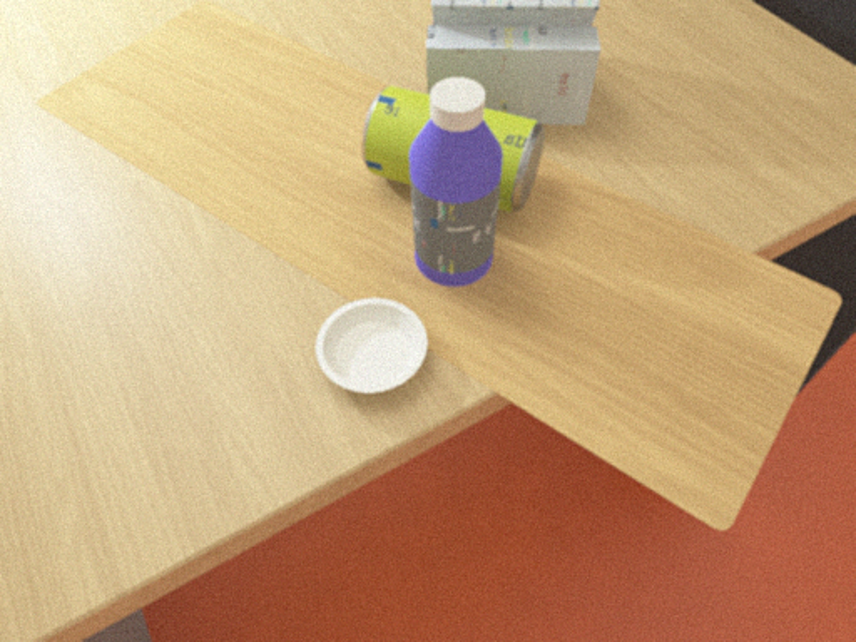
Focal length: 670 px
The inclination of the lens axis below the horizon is 56°.
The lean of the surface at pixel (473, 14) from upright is 29°.
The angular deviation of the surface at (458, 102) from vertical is 89°.
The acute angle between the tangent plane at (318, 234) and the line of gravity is 90°.
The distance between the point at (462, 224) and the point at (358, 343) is 0.102 metres.
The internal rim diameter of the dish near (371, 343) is 0.062 metres.
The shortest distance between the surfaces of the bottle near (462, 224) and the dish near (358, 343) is 0.036 metres.
